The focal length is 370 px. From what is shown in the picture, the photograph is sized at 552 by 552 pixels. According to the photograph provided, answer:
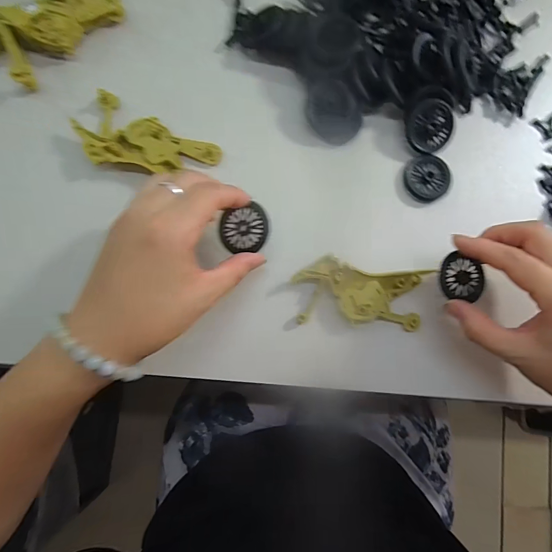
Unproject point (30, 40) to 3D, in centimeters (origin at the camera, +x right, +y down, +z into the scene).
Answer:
(-17.1, -16.6, 29.6)

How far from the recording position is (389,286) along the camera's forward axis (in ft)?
0.90

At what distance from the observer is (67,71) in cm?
30.8

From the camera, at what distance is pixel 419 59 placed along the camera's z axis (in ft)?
0.91

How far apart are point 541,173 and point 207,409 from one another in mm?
418

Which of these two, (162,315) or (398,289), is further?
(398,289)

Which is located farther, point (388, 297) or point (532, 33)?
point (532, 33)

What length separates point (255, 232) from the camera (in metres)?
0.26

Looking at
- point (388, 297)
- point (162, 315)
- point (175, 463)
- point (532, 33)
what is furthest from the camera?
point (175, 463)

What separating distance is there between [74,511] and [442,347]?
920mm

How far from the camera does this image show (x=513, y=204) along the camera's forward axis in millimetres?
293

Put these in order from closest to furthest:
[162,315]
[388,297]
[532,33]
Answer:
[162,315]
[388,297]
[532,33]

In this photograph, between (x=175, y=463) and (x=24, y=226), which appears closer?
(x=24, y=226)

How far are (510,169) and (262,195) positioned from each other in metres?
0.21

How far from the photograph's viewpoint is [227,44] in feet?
1.02

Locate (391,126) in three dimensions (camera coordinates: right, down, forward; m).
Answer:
(0.093, -0.116, 0.291)

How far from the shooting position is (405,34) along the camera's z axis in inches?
11.90

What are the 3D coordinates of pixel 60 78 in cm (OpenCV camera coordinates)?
(-15.8, -14.6, 30.7)

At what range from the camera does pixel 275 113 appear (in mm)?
301

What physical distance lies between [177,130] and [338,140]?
123mm

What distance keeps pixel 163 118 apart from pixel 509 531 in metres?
1.32

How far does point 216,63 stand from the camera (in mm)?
308

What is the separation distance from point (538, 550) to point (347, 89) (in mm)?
1276
